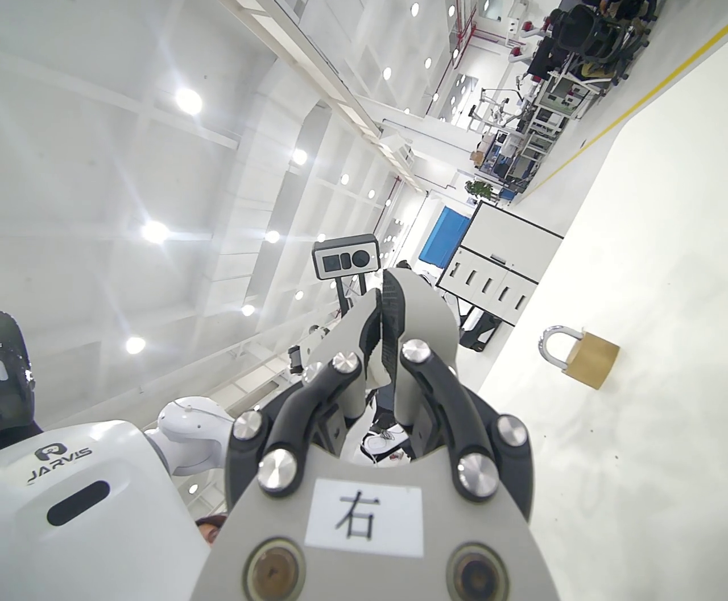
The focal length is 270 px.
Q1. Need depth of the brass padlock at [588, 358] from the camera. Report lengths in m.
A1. 0.259 m

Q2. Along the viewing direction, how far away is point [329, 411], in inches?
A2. 3.6 in

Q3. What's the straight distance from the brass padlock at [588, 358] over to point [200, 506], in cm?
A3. 696.3 cm

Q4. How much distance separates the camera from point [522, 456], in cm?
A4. 7.7 cm

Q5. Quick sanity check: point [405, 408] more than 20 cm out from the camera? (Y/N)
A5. N

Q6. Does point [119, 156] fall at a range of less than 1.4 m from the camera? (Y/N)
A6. N

